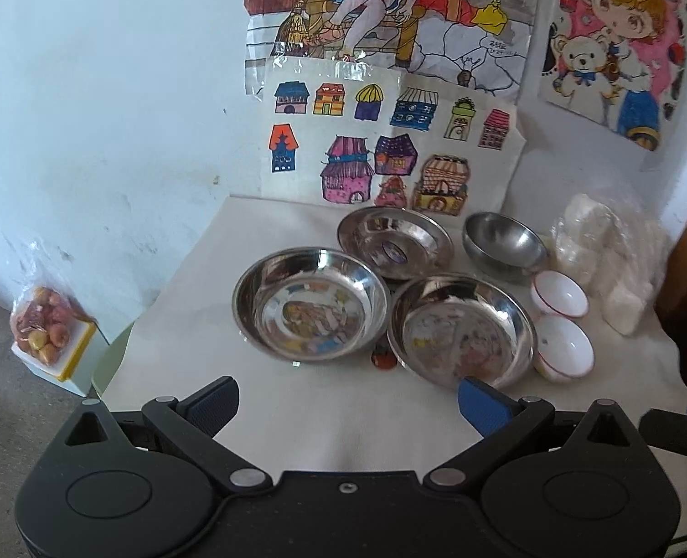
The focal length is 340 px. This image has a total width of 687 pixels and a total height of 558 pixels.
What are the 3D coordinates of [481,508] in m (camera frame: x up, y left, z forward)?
(-0.040, -0.025, 0.047)

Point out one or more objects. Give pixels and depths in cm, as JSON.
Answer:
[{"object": "steel bowl", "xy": [504, 248], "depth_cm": 46.0}, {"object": "back plate", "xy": [393, 245], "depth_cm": 48.5}]

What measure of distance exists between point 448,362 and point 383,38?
16.00 inches

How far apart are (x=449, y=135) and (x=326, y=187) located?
0.205 m

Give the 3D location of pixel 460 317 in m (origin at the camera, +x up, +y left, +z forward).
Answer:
(-0.044, -0.135, 0.376)

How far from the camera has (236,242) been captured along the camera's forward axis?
1.525 ft

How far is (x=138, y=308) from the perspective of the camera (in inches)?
31.48

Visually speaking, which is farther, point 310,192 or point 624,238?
point 310,192

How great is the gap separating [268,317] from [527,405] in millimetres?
314

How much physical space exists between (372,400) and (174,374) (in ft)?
0.646

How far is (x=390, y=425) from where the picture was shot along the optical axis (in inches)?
11.32

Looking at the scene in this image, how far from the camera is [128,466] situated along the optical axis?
53mm

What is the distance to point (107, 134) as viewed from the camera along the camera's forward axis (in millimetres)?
482

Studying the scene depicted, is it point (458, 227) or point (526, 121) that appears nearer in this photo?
point (526, 121)

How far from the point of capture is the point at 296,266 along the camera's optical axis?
1.338 feet

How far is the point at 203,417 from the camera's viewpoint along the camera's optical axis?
0.101 m

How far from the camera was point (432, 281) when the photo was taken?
0.396m

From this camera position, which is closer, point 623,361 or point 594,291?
point 623,361
